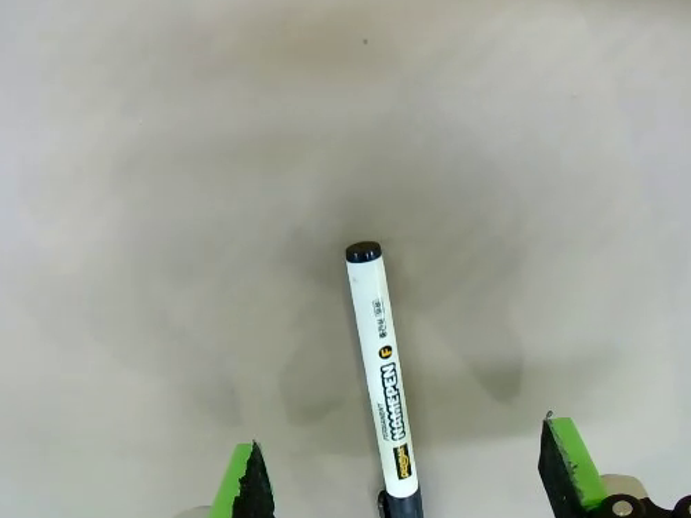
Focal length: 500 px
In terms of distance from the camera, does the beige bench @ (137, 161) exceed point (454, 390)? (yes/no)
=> No.
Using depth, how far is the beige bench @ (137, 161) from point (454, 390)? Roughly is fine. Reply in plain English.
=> Approximately 5 in.
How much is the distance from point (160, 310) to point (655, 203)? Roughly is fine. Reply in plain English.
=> Looks like 6 in.
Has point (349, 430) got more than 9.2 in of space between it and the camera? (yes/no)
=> No.
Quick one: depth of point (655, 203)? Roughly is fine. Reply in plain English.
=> The camera is 5 in from point (655, 203).
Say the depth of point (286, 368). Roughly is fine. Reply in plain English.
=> Around 6 in.
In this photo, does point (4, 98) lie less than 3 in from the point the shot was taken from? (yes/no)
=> No.
